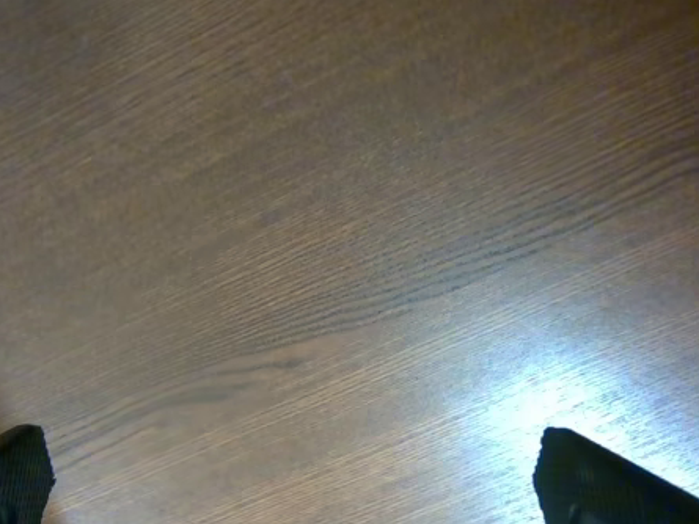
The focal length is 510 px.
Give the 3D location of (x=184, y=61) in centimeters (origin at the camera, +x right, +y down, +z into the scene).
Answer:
(-9.6, -11.6, 28.6)

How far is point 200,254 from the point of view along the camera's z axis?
302mm

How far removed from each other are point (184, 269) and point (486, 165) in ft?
0.621

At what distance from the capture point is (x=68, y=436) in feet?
1.021

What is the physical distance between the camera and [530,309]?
1.059 ft

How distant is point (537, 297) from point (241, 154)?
197 mm

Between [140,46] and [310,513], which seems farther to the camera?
[310,513]

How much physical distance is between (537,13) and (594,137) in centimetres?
7.7

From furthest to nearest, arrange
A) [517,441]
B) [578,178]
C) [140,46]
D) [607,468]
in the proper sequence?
[517,441]
[578,178]
[140,46]
[607,468]

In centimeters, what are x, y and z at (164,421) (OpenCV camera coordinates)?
(-11.9, 10.3, 31.5)

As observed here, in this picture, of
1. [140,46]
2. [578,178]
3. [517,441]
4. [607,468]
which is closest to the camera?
[607,468]

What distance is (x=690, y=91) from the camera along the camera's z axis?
312 millimetres

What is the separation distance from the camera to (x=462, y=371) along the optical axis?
0.325 metres

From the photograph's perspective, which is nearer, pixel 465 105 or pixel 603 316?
pixel 465 105

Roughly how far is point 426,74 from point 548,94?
2.79 inches

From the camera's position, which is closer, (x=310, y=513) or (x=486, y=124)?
(x=486, y=124)

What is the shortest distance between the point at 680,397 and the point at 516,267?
0.133m

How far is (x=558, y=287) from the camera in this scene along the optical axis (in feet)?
1.057

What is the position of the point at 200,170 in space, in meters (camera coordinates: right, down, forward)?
(-0.089, -0.055, 0.295)

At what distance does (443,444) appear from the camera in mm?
331

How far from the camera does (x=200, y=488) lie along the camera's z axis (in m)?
0.323

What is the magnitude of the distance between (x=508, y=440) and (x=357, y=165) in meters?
0.196

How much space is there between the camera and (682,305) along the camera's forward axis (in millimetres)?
330
